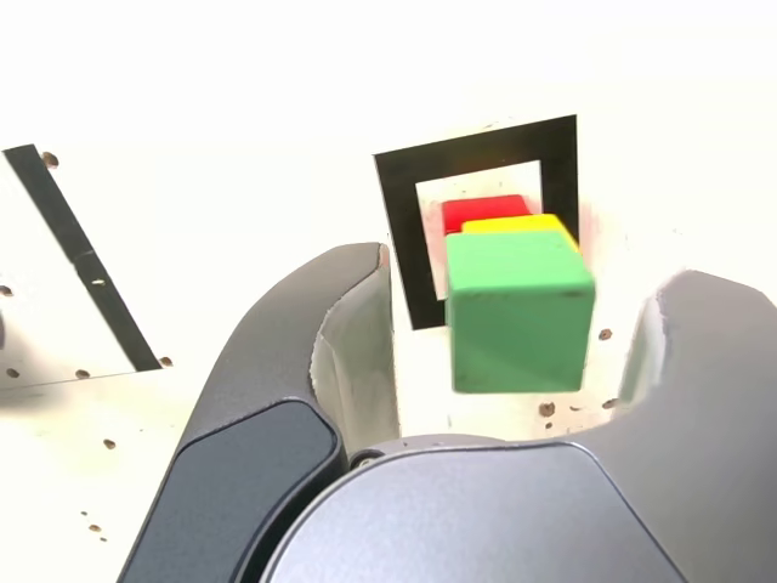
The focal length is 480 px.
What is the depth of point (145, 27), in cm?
21.4
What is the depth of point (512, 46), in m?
0.208
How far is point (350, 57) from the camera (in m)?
0.215
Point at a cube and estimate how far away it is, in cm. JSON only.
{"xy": [459, 211], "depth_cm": 23.8}
